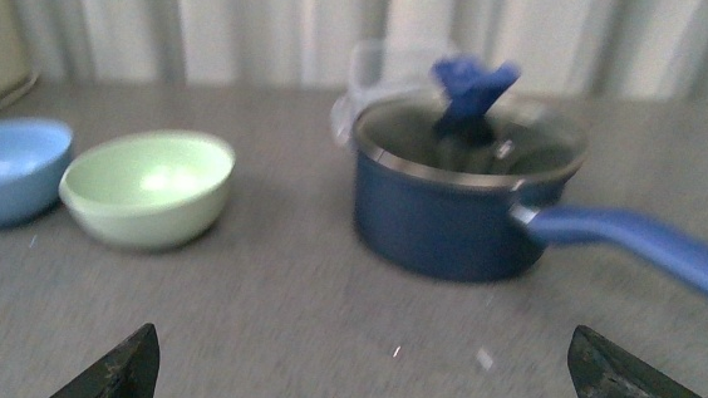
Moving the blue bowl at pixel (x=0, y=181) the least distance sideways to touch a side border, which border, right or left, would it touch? left
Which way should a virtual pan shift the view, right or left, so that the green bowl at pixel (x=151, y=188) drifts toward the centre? left
